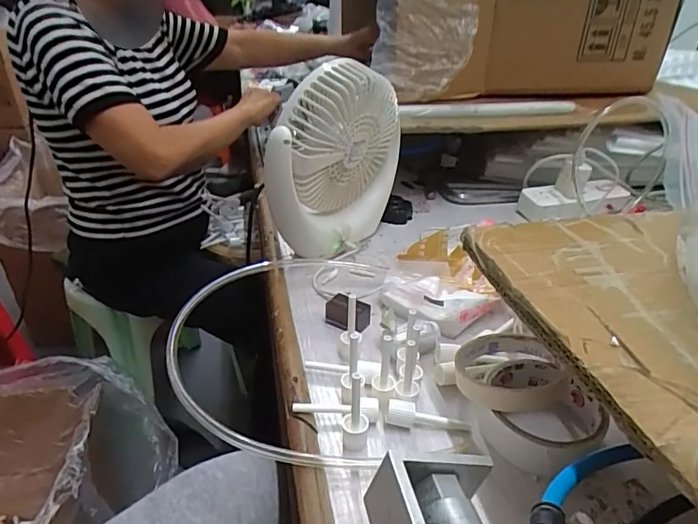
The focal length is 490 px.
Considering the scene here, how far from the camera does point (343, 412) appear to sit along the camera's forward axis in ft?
1.204

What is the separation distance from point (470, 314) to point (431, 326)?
4.7cm

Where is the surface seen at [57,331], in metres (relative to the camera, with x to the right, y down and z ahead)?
(-0.831, 0.197, 1.396)

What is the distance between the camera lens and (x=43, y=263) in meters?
1.283

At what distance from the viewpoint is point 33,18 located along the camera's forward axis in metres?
0.671

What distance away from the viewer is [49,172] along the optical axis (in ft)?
4.933

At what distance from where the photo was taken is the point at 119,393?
78.3cm

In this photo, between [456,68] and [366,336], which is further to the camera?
[456,68]

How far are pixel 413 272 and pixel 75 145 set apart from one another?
0.635 meters

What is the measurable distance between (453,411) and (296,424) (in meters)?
0.124

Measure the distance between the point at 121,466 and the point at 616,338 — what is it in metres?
0.799

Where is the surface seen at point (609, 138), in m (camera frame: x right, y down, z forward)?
(0.398, -0.188, 0.746)

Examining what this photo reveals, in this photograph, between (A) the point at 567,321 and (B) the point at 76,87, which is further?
(B) the point at 76,87

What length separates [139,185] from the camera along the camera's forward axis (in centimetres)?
85.3

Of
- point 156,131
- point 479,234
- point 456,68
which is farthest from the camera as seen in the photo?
point 156,131

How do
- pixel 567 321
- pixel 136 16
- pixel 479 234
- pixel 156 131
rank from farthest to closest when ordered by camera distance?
pixel 136 16 → pixel 156 131 → pixel 479 234 → pixel 567 321

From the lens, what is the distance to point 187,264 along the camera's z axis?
36.10 inches

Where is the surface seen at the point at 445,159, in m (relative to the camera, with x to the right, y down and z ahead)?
(0.175, -0.186, 0.886)

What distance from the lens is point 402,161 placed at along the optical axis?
87.9cm

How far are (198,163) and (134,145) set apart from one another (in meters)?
0.089

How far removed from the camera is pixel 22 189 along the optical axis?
1.407m

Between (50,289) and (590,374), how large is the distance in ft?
4.687

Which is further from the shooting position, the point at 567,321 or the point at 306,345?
the point at 306,345
